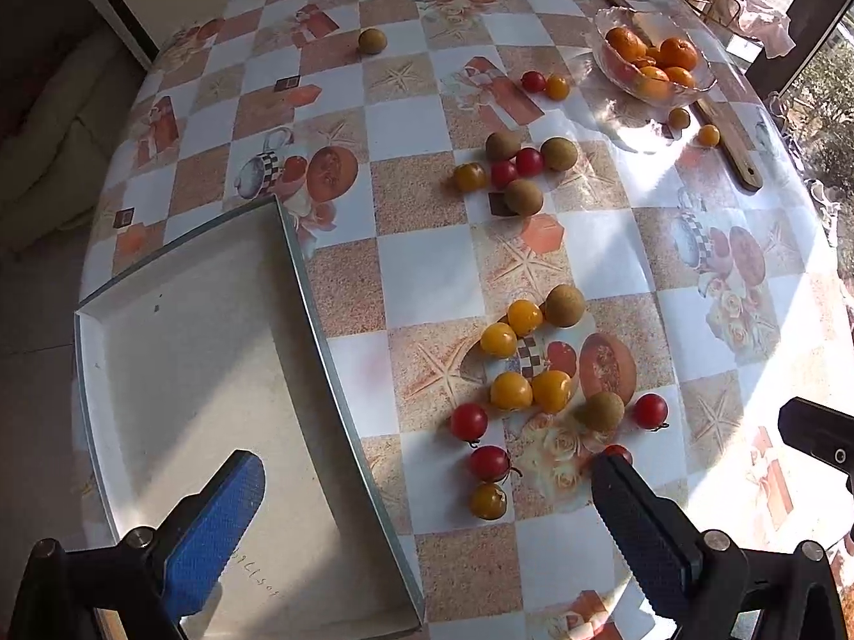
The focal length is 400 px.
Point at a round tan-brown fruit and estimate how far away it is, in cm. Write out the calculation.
Position in the image: (566, 306)
Edge pixels: (564, 284), (564, 327)
Apparent size = 327 − 284 = 43 px
True size ≈ 2.6 cm
Distance = focal length × true size ÷ apparent size = 400 × 2.6 ÷ 43 = 24.2 cm
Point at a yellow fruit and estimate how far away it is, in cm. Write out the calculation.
Position in the image: (509, 390)
Edge pixels: (490, 390), (531, 390)
Apparent size = 531 − 490 = 41 px
True size ≈ 2.4 cm
Distance = focal length × true size ÷ apparent size = 400 × 2.4 ÷ 41 = 23.4 cm
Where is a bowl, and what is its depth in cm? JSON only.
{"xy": [622, 73], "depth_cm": 25.0}
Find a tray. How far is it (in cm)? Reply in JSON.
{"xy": [203, 355], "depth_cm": 25.2}
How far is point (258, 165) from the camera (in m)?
0.29
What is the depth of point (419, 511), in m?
0.23
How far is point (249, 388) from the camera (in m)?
0.24
